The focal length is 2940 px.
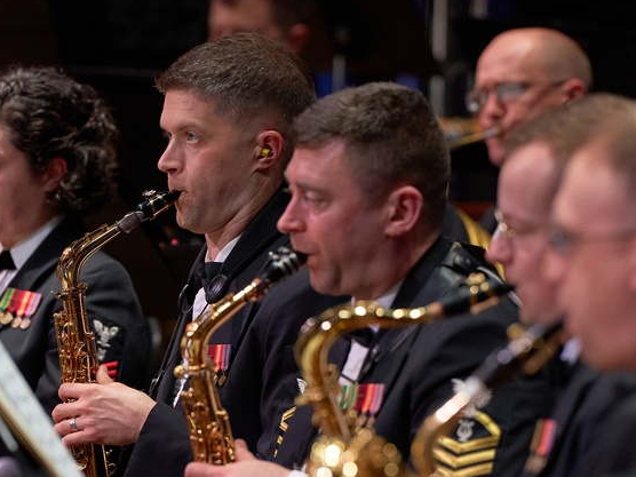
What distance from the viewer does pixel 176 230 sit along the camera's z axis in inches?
361

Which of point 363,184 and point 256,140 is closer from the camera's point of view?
point 363,184

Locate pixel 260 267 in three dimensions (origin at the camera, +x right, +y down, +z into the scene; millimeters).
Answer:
(-132, 66, 6734)

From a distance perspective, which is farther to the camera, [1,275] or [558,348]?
[1,275]

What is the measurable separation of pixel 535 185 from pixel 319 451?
59cm

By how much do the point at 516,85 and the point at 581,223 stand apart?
6521 millimetres

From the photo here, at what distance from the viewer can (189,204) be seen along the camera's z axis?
6.99 metres

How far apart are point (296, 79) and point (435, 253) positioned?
4.94ft

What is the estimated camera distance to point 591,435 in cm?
466

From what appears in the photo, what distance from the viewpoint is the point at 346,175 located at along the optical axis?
5824 millimetres

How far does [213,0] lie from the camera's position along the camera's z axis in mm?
12198

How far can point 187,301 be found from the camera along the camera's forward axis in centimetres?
709

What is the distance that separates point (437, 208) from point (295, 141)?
0.52 metres

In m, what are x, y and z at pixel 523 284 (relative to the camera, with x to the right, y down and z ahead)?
(0.34, 0.07, 4.80)

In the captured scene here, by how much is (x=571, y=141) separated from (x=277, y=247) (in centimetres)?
197

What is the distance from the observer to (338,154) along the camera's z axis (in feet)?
19.2

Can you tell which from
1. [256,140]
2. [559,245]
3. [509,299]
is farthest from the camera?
[256,140]

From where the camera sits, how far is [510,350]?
447cm

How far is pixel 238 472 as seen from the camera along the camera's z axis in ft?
17.6

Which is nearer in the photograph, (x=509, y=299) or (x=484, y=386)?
(x=484, y=386)

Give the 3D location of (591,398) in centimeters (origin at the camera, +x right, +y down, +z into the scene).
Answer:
(44, 26, 473)

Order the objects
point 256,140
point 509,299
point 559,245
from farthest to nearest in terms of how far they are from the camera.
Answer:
1. point 256,140
2. point 509,299
3. point 559,245

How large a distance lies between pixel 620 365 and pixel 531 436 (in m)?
0.93
